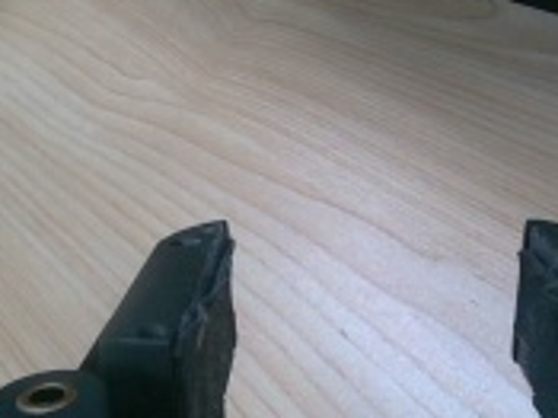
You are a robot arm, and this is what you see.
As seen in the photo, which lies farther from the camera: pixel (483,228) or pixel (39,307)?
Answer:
For pixel (483,228) versus pixel (39,307), the deeper object is pixel (39,307).
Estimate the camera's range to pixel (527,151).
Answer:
Looking through the camera, pixel (527,151) is about 20.7 centimeters away.
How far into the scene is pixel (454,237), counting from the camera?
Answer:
Looking through the camera, pixel (454,237) is about 19.8 centimeters away.
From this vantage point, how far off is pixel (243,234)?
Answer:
The camera sees pixel (243,234) at a depth of 22.6 centimeters.
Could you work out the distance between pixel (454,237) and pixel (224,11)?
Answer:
distance from pixel (454,237) to pixel (224,11) is roughly 15.9 centimeters
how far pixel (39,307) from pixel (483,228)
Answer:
Taking depth into account, pixel (39,307) and pixel (483,228) are 14.8 centimeters apart.
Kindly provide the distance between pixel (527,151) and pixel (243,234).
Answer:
The vector from pixel (527,151) to pixel (243,234) has a length of 9.2 centimeters.
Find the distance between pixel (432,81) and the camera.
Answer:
Relative to the camera, pixel (432,81) sits at a depth of 23.8 centimeters.
